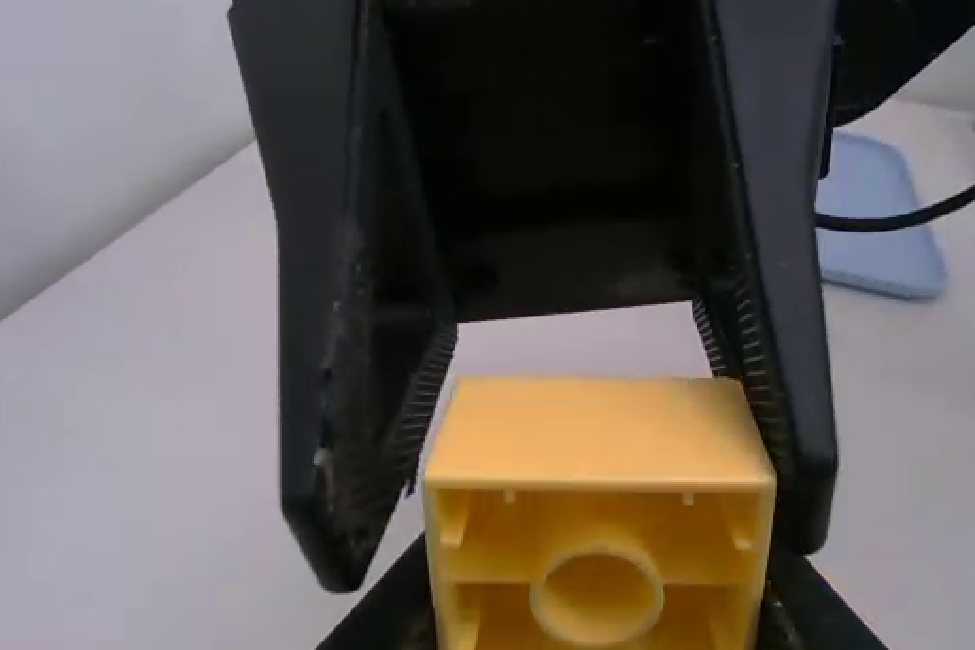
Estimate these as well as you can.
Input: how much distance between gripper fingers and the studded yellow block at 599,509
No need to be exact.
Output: Around 3 cm to the studded yellow block at 599,509.
